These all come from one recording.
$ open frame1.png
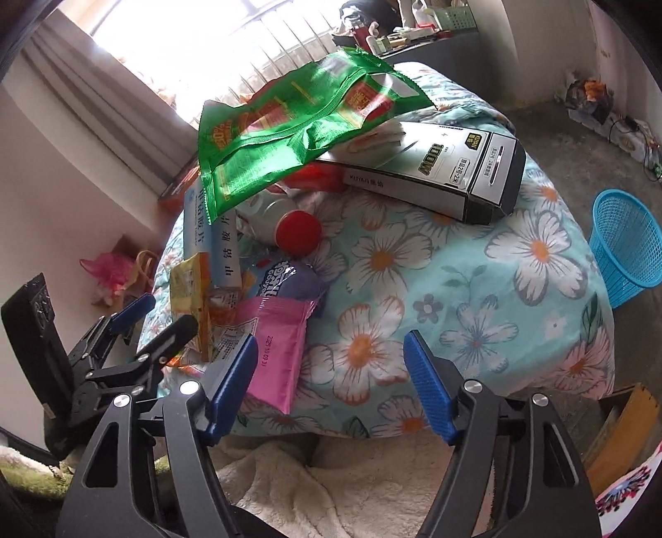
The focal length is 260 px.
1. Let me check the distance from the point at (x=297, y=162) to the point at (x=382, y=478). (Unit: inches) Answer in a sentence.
A string stretched from the point at (x=297, y=162) to the point at (x=382, y=478) would measure 10.0 inches.
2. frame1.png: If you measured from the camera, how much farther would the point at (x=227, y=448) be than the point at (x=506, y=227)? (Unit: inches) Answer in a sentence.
The point at (x=227, y=448) is more remote from the camera than the point at (x=506, y=227) by 2.5 inches.
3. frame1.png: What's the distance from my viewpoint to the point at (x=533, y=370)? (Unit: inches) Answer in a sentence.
The estimated depth of the point at (x=533, y=370) from the camera is 4.1 inches.
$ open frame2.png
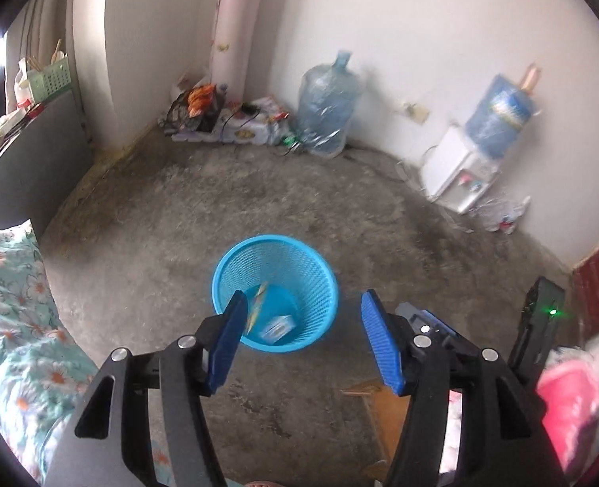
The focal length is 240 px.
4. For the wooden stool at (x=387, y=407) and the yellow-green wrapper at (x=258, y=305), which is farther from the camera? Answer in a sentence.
Between the wooden stool at (x=387, y=407) and the yellow-green wrapper at (x=258, y=305), the object deeper in the scene is the yellow-green wrapper.
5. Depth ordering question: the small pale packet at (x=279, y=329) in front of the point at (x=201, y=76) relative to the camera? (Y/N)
Y
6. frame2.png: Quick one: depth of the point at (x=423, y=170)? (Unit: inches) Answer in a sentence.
Seen from the camera, the point at (x=423, y=170) lies at a depth of 46.7 inches.
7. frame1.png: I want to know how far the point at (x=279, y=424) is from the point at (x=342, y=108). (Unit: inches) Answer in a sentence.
Measured in 3D, the distance from the point at (x=279, y=424) to the point at (x=342, y=108) is 11.5 inches.
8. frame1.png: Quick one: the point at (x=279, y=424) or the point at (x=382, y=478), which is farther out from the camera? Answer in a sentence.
Out of the point at (x=382, y=478) and the point at (x=279, y=424), the one further from the camera is the point at (x=279, y=424).
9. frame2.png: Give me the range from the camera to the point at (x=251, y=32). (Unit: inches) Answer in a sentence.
The image puts the point at (x=251, y=32) at a depth of 29.2 inches.
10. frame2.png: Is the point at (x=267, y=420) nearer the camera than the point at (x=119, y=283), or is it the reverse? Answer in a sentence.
In the comparison between the point at (x=267, y=420) and the point at (x=119, y=283), the closer to the camera is the point at (x=267, y=420).
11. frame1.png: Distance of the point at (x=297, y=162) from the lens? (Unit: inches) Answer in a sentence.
The scene depth at the point at (x=297, y=162) is 7.0 inches.
